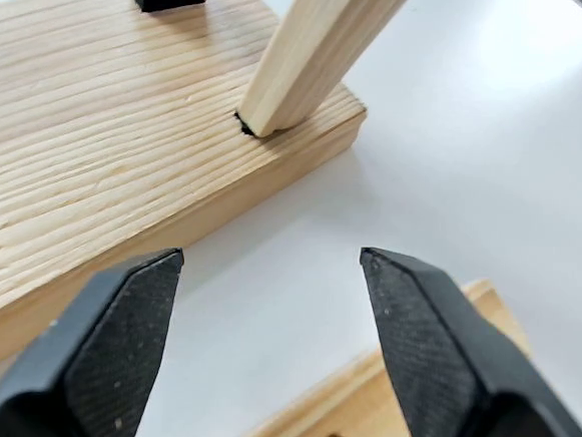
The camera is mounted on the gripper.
How much farther than pixel (311, 415) is pixel (243, 78) from the camera? Use a full sentence. -> Subtracting the depth of pixel (311, 415) from that of pixel (243, 78) gives 57 mm.
How far does pixel (12, 206) lie from the point of view of this shot? Use a full sentence. -> In camera coordinates, pixel (12, 206) has a depth of 97 mm.
If I'm looking through this camera, how far away is pixel (209, 401)? Use a full sentence. -> From the viewpoint of this photo, pixel (209, 401) is 106 mm away.
Which is nearest the camera out of pixel (89, 282) and pixel (45, 170)? Use a full sentence. -> Comparing how far pixel (89, 282) and pixel (45, 170) are from the camera, the nearer is pixel (89, 282).
Straight-line distance, pixel (45, 170) to pixel (12, 206)? Use a full sentence. -> The estimated distance from pixel (12, 206) to pixel (45, 170) is 16 mm.
What's the distance to pixel (286, 129) from the camera position? Use a full sentence. -> From where the picture was taken, pixel (286, 129) is about 145 mm away.
